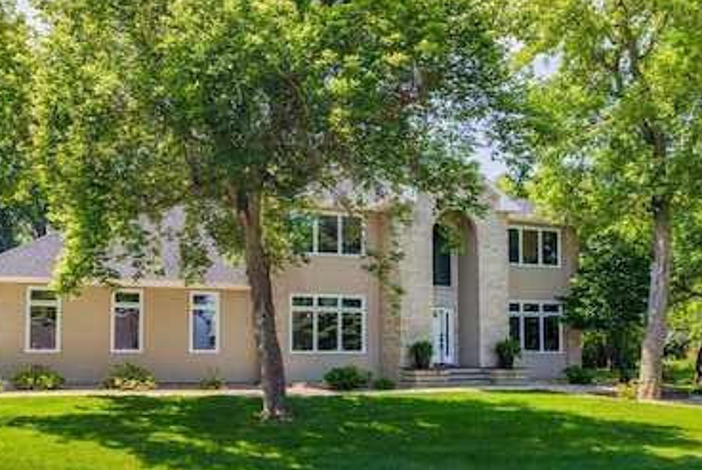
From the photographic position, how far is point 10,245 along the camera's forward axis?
38965 millimetres

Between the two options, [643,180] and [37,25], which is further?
[643,180]

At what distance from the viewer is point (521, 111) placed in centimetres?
1295

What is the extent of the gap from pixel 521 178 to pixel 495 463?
556cm

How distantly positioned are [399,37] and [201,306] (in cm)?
1393

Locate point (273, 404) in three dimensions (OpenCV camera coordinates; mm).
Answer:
(-1604, 3490, 13939)

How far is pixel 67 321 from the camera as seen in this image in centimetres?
2046

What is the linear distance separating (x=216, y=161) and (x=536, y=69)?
1431cm

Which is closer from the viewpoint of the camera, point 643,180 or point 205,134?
point 205,134

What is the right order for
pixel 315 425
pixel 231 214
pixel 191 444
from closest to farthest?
pixel 191 444 → pixel 315 425 → pixel 231 214

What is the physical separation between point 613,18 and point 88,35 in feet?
48.5

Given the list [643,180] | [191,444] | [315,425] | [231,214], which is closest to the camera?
[191,444]

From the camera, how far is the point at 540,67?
22.9m

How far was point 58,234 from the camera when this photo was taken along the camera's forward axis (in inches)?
866

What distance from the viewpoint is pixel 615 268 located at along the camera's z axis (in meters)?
27.1

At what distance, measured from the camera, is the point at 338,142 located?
13211 millimetres

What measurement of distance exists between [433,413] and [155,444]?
6852mm

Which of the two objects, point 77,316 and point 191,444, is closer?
point 191,444

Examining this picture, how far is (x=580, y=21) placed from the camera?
2121 cm

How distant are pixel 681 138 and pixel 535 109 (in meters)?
10.1

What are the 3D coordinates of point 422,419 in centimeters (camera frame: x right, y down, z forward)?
(149, 390, 1457)

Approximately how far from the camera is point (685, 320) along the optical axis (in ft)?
128

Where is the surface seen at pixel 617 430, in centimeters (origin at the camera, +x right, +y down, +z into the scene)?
(522, 390, 1402)
